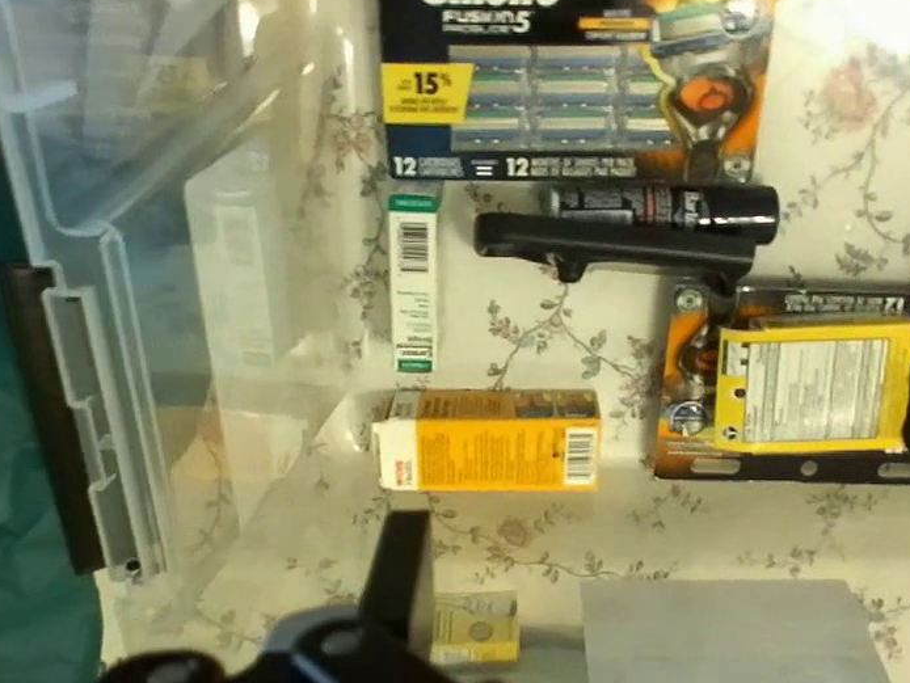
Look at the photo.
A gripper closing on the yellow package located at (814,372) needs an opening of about 116 millimeters.
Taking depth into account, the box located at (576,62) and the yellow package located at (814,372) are 226 millimeters apart.
